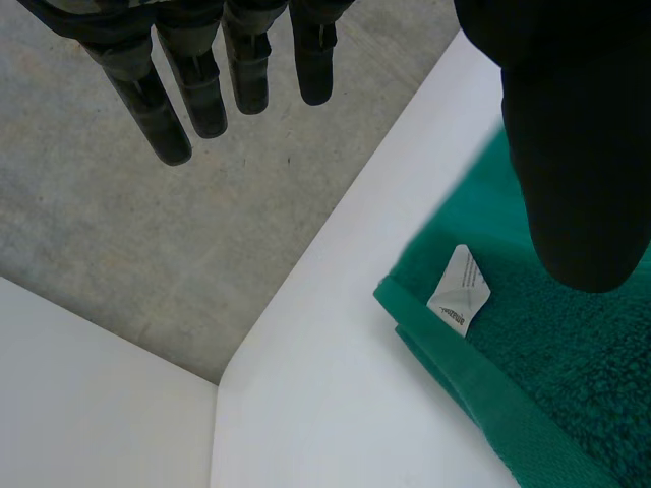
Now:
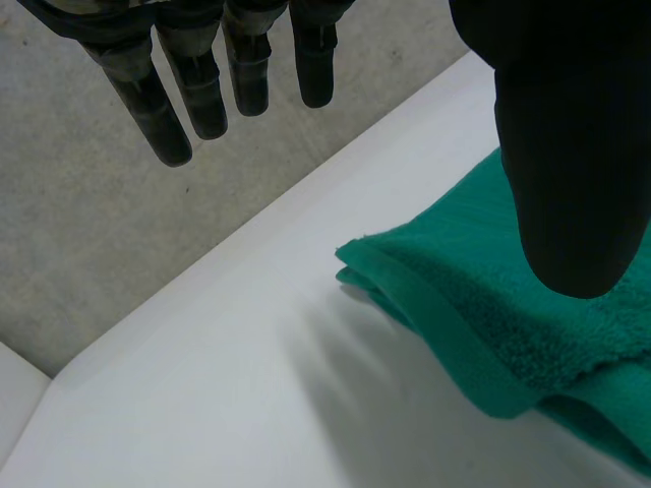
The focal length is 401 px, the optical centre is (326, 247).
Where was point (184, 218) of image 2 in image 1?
[294, 190]
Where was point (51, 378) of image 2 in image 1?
[216, 385]
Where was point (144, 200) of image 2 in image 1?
[251, 183]
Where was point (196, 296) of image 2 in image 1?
[339, 258]
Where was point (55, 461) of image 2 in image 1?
[263, 452]
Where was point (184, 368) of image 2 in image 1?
[370, 323]
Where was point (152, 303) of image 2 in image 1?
[288, 286]
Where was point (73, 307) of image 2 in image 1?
[215, 311]
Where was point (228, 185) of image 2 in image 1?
[328, 143]
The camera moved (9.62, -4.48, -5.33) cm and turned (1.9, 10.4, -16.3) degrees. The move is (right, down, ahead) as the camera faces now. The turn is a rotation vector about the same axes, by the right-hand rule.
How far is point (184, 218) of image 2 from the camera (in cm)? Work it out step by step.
In image 1: (294, 190)
Lens distortion: small
Corrected for the turn = (294, 190) rotated by (-1.9, -10.4, 16.3) degrees = (236, 185)
Parallax in x = 236 - 184 = 52 px
Pixels from centre = 236 - 326 = -90 px
Depth = (focal length * move right - pixels from centre * move ahead) / parallax = (401 * 9.62 - (-90) * (-5.33)) / 52 = (3857.62 - 479.7) / 52 = 3377.92 / 52 = 65.0 cm
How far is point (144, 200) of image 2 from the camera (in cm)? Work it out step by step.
In image 1: (251, 183)
Lens distortion: small
Corrected for the turn = (251, 183) rotated by (-1.9, -10.4, 16.3) degrees = (194, 164)
Parallax in x = 194 - 144 = 50 px
Pixels from centre = 194 - 326 = -132 px
Depth = (focal length * move right - pixels from centre * move ahead) / parallax = (401 * 9.62 - (-132) * (-5.33)) / 50 = (3857.62 - 703.56) / 50 = 3154.06 / 50 = 63.1 cm
